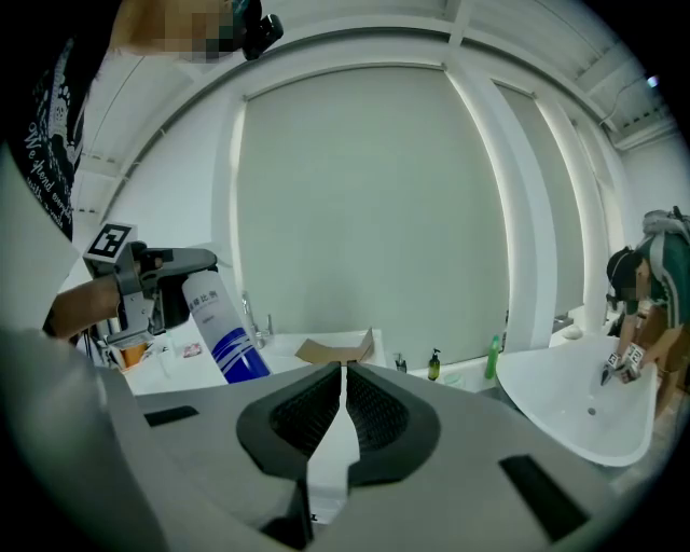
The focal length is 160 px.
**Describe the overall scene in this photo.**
A fisheye view shows a bright white room with tall windows covered by pale blinds, and dark gripper jaws in the foreground. On the left, another gripper holds a white and blue cylindrical container near a sink with a faucet. On the right, a person leans over a white basin, and a few bottles stand between the two areas.

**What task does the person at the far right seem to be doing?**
Working at a white basin with grippers

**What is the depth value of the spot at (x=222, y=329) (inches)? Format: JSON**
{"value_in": 6.8}

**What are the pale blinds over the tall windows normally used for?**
Blocking light and giving privacy

